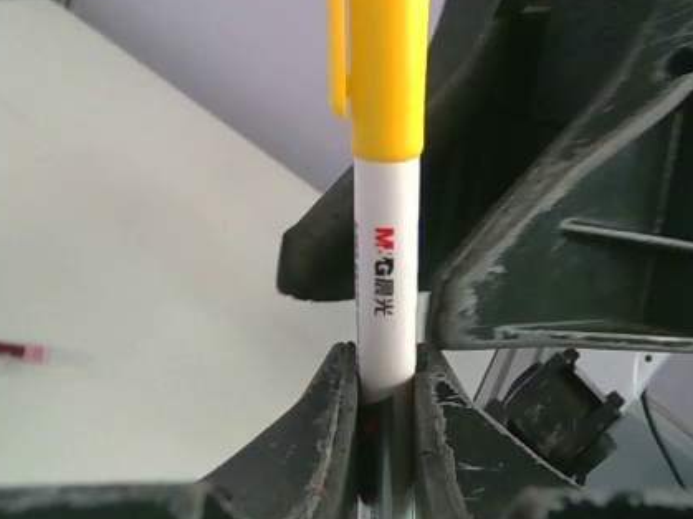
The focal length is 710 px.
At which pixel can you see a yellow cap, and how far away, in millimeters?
[387,9], 93 millimeters

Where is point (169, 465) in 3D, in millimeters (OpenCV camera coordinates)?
(-120, 141, 492)

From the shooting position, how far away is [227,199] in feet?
2.529

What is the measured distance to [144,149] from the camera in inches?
30.18

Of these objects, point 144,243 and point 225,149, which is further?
point 225,149

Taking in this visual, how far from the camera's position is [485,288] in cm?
12.8

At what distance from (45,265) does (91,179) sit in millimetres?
136

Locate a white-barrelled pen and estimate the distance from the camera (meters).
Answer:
(386, 265), 0.111 meters

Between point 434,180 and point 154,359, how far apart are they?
16.71 inches

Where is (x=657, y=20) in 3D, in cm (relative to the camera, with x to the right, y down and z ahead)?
(7.0, -5.4, 15.6)

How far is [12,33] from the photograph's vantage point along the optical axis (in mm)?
823

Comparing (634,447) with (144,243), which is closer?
(144,243)

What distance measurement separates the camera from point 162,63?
3.144 feet

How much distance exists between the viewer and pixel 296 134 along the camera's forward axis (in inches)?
36.24

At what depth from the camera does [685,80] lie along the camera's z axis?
14.6 centimetres

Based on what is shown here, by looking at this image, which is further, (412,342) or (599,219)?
(599,219)

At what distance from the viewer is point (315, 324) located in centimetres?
67.9

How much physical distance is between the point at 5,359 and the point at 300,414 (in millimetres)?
456

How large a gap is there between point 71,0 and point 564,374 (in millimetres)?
818
